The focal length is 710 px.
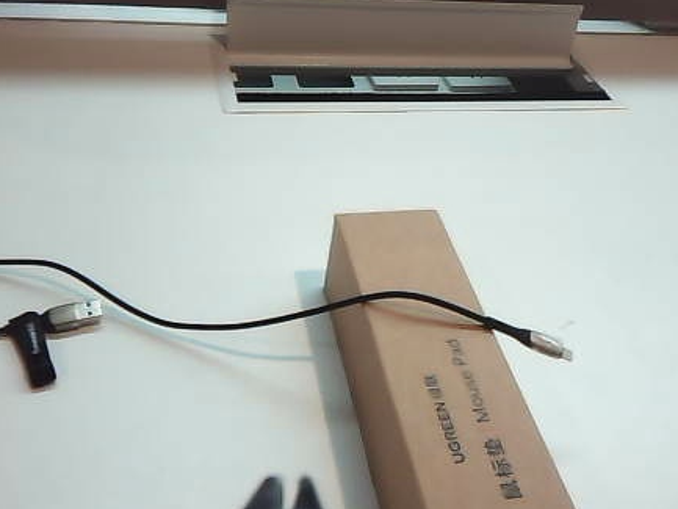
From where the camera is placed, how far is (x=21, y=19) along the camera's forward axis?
661 millimetres

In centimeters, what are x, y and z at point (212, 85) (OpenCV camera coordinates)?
(-11.2, -15.0, 62.5)

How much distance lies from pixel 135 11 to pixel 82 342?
0.405 m

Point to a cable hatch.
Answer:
(407, 60)

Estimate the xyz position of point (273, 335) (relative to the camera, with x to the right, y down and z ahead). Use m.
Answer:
(-0.040, 0.049, 0.434)

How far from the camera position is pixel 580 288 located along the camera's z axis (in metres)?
0.501

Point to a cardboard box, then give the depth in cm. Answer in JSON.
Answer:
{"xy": [462, 406], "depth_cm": 33.5}

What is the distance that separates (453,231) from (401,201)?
0.154 feet

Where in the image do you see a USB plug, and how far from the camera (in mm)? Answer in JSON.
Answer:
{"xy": [71, 315], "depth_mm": 416}

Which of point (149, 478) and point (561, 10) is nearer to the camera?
point (149, 478)

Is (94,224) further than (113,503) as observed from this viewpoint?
Yes

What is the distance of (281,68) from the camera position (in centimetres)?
66.5

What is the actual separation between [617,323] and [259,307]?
0.792 feet

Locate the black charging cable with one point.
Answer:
(235, 326)

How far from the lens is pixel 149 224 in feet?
1.603

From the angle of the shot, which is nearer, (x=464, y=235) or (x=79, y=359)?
(x=79, y=359)

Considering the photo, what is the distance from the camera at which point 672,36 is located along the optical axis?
2.749 feet

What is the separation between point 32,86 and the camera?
0.586m

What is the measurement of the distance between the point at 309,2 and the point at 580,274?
35.3 centimetres

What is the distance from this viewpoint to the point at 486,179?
0.581m

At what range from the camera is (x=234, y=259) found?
476 mm
